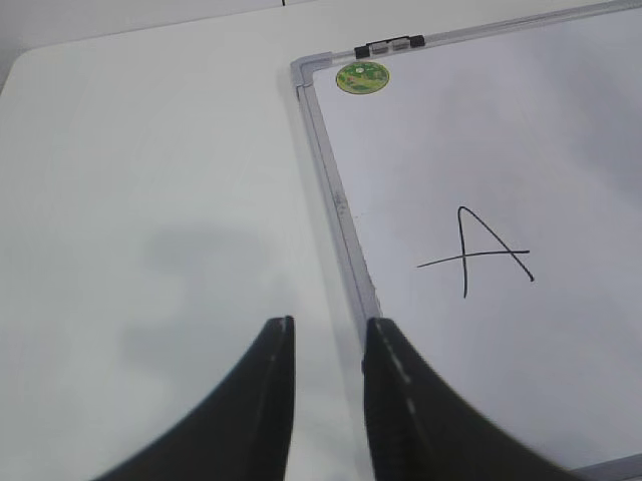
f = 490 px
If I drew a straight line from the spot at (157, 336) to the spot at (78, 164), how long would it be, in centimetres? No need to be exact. 23 cm or so.
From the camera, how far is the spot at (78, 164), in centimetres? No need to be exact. 50 cm, roughly.
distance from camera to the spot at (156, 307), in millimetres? The spot at (156, 307) sits about 383 mm away.
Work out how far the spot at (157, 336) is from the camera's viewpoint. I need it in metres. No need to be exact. I'd say 0.37 m.
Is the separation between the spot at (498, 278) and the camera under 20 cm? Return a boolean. False
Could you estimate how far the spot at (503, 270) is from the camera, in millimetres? It's about 372 mm away.
